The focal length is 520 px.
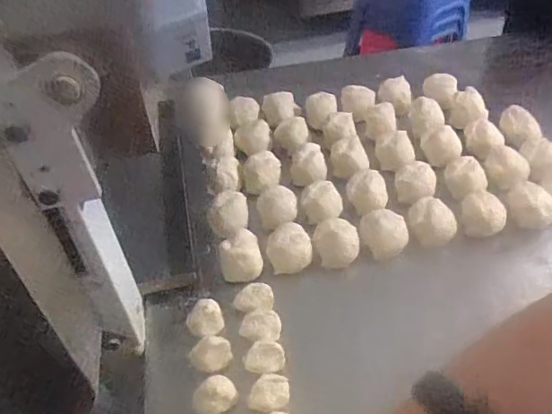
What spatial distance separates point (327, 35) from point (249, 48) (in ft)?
3.67

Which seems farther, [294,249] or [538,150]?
[538,150]

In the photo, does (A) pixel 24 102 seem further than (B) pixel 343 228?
No

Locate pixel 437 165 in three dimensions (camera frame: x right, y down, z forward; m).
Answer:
(0.208, -0.054, 0.675)

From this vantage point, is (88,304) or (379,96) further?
(379,96)

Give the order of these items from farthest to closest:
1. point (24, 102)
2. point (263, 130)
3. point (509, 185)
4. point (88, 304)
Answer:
point (263, 130) > point (509, 185) > point (88, 304) > point (24, 102)

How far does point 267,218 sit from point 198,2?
846 mm

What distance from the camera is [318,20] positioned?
2.51m

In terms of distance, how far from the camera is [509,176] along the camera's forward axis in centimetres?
61.7

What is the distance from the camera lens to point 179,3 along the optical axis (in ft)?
4.04

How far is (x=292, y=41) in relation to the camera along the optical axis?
8.679 ft

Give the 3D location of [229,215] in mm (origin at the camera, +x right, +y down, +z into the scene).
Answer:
(-51, 9, 583)

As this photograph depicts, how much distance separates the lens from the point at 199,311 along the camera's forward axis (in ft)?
1.63

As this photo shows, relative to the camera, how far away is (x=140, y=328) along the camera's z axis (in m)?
0.49

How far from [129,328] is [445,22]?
172.4cm

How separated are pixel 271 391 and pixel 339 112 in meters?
0.40

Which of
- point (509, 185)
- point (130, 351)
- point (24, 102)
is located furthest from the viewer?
point (509, 185)

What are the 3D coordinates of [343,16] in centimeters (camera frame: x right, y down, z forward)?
(31.2, -87.9, 242.1)

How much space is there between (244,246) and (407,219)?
0.18 m

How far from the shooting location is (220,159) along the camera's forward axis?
0.66 meters

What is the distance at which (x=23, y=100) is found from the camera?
299 mm

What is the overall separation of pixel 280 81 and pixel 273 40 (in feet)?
6.33

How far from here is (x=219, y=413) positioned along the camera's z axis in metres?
0.44
